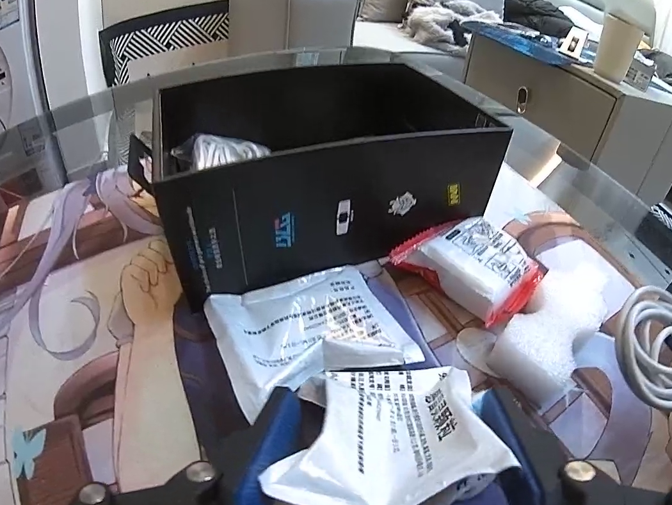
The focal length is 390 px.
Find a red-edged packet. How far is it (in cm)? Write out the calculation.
Location: (472, 270)
Endpoints: (426, 232), (528, 301)
Size in the image = sqrt((528 - 426)**2 + (301 - 232)**2) = 123 px
True size ~ 6.4 cm
Depth = focal length * true size / size in the image = 390 * 6.4 / 123 = 20.3 cm
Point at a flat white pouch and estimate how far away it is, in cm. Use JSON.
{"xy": [306, 328], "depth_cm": 17.2}
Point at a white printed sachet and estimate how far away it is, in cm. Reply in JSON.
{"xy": [395, 453], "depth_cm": 10.0}
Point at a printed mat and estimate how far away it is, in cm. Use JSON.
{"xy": [75, 354], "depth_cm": 14.4}
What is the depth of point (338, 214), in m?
0.177
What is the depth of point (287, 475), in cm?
8.4
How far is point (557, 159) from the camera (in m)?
0.361
